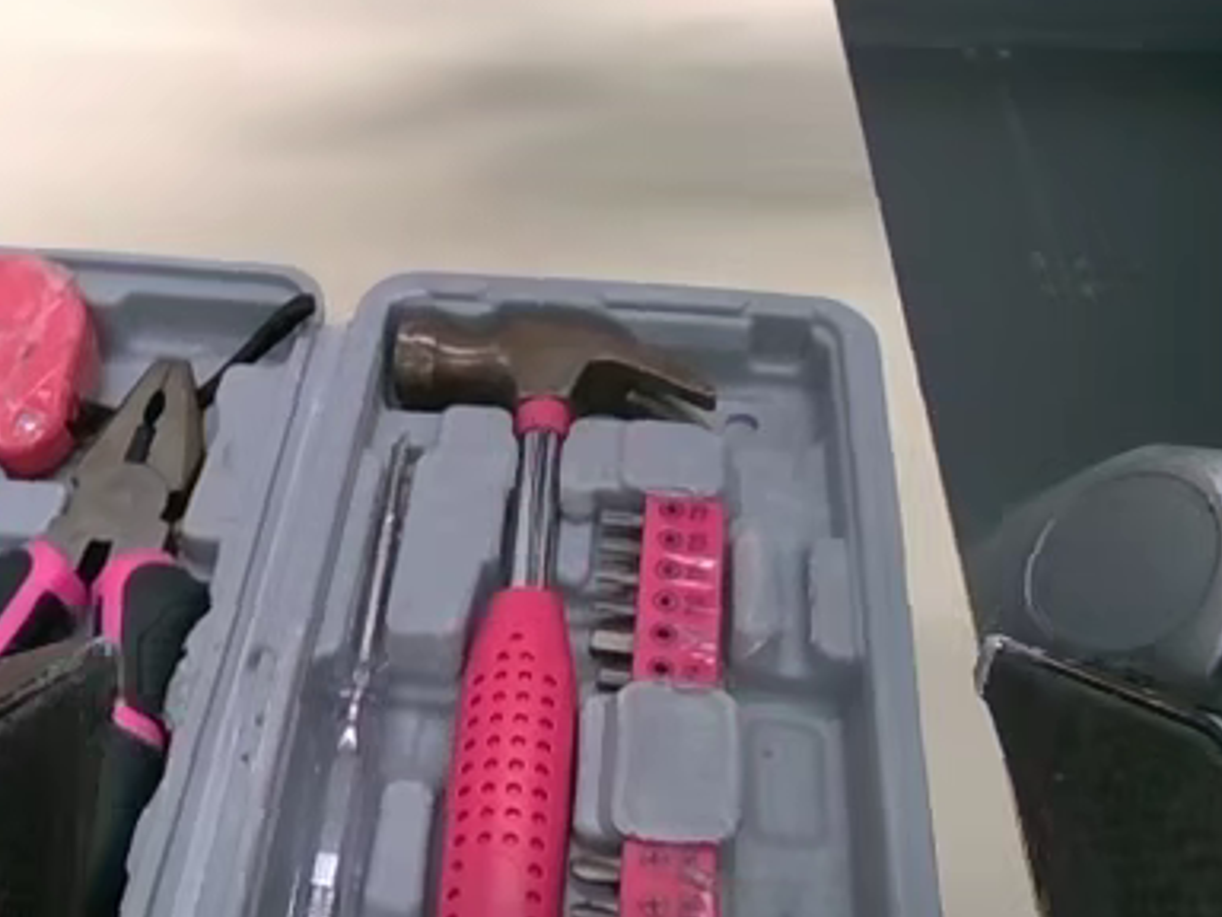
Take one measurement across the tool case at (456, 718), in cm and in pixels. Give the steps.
True span ≈ 13.3 cm
Endpoints: (177, 681), (924, 782)
Span in pixels = √((924 − 177)² + (782 − 681)²) = 754 px
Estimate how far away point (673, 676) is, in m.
0.230
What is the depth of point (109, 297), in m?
0.304
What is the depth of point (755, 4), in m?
0.413
